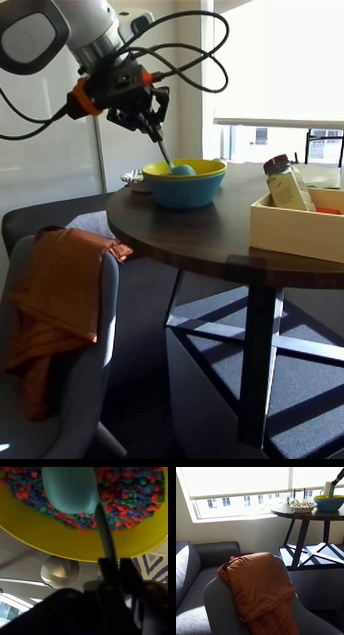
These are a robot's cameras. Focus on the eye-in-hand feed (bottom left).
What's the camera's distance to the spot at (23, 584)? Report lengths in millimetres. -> 665 mm.
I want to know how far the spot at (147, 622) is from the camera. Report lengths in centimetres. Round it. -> 12 cm.
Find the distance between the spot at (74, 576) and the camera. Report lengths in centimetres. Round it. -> 47 cm.
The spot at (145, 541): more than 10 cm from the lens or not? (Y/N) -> Y.
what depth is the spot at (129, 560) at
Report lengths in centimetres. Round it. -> 16 cm.
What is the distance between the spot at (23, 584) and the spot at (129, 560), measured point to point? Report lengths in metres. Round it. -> 0.54 m.
